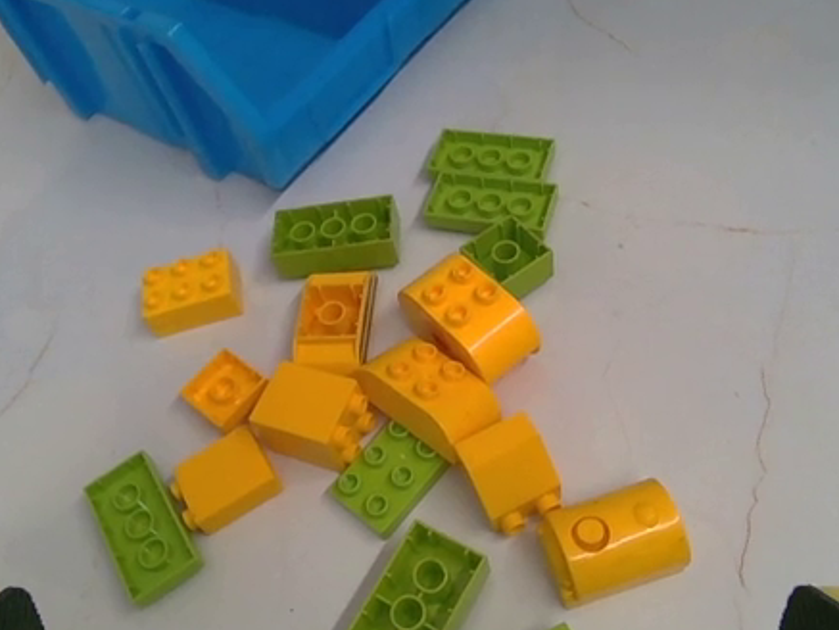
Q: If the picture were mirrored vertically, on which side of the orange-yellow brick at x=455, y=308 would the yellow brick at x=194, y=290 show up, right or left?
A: left
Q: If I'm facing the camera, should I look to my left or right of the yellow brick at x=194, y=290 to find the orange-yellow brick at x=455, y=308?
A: left
